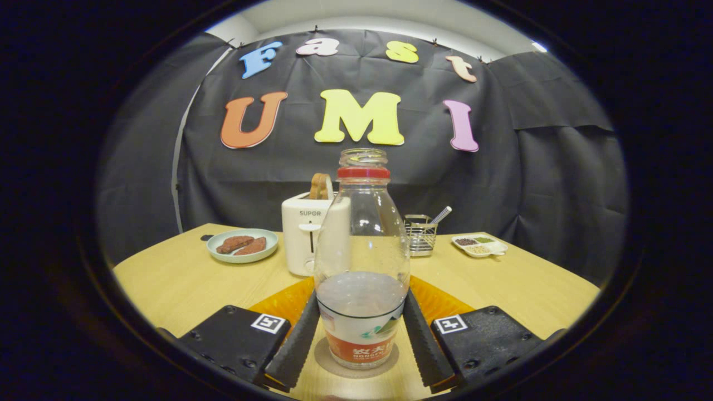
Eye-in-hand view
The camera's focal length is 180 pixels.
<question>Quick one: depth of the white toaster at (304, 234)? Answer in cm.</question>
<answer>Depth: 28.8 cm.</answer>
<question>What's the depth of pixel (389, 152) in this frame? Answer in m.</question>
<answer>0.653 m from the camera.</answer>
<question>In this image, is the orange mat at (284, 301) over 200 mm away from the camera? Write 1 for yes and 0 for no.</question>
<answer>0</answer>
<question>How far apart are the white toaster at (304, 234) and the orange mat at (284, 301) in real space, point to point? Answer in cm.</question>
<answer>Roughly 20.1 cm in a straight line.</answer>
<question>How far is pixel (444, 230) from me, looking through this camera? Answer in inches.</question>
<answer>Depth: 28.2 in.</answer>
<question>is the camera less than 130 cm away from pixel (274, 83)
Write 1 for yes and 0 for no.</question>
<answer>1</answer>
